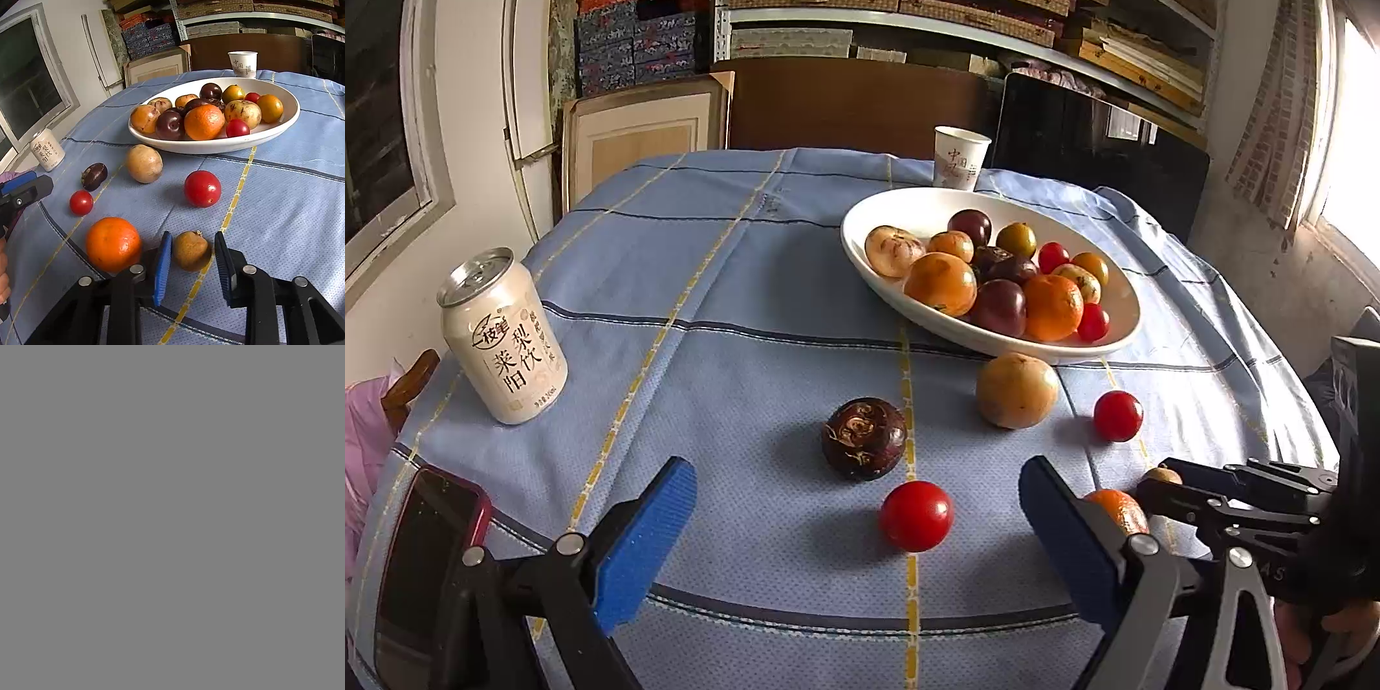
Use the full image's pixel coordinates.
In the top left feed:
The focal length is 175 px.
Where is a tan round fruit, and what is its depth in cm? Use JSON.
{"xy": [144, 163], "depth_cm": 16.3}
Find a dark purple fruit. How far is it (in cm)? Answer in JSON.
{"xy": [94, 176], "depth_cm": 19.6}
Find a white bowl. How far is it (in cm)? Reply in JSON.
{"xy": [277, 130], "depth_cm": 15.1}
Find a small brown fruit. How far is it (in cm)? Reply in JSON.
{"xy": [191, 250], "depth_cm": 11.0}
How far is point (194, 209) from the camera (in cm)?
15.6
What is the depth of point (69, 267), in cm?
13.7
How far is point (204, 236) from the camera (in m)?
0.137
